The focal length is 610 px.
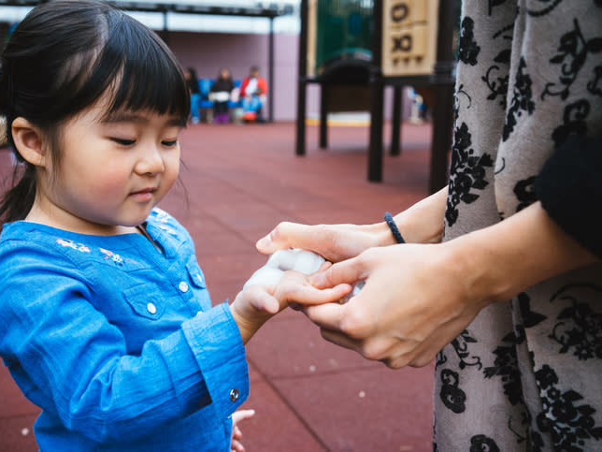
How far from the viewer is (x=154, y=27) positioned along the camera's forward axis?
1984 cm

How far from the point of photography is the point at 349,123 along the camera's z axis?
66.9 feet

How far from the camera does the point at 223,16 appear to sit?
67.2 feet

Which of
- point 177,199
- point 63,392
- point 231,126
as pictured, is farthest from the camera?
point 231,126

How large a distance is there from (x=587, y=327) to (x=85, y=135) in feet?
2.78

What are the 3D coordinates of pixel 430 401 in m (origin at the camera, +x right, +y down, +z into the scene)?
(0.48, 0.65, 2.26)

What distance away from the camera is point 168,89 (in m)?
1.13

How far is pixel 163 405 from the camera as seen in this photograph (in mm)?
938

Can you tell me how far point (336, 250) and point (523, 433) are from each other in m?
0.47

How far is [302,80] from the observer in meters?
9.53

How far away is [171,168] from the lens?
1164mm

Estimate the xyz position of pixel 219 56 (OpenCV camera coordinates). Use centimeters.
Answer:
(-292, -603, 2184)

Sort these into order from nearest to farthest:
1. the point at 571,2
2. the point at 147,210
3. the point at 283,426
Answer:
the point at 571,2
the point at 147,210
the point at 283,426

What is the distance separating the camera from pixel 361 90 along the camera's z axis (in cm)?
1104

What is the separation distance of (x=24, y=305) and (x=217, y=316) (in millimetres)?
298

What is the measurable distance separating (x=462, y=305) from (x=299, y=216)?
4.19 metres

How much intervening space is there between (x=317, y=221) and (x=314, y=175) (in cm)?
258

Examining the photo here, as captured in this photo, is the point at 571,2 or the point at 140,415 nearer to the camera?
the point at 571,2

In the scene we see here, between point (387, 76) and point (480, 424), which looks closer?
point (480, 424)

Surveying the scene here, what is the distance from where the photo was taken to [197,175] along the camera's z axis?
24.0 feet

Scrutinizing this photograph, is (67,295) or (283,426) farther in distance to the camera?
(283,426)

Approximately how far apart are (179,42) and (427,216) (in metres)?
21.6

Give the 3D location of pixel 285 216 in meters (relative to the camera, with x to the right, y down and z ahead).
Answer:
(-0.13, -0.08, 4.97)
